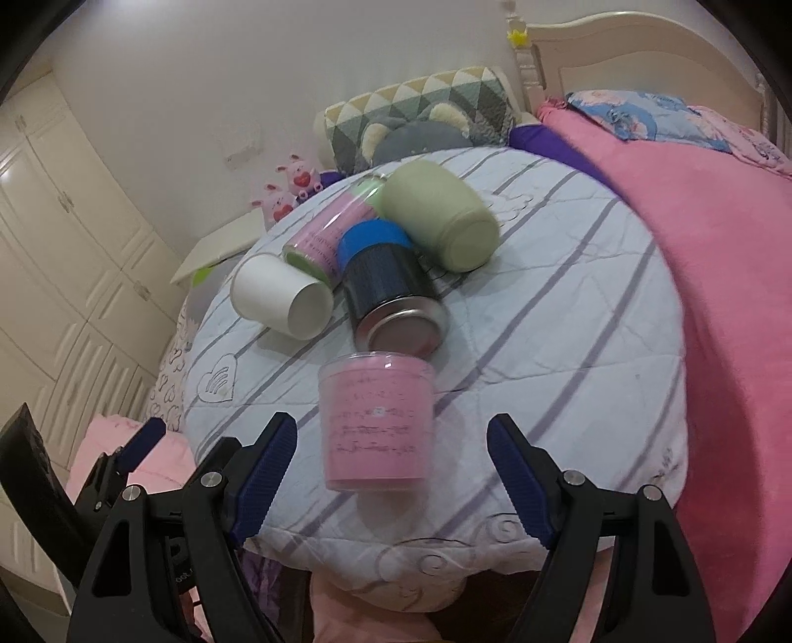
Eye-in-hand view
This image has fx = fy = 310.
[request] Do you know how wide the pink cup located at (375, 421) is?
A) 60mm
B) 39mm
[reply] A) 60mm
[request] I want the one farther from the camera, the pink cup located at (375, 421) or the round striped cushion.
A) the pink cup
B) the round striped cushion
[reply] B) the round striped cushion
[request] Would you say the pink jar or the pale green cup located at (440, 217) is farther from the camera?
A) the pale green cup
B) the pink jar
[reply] B) the pink jar
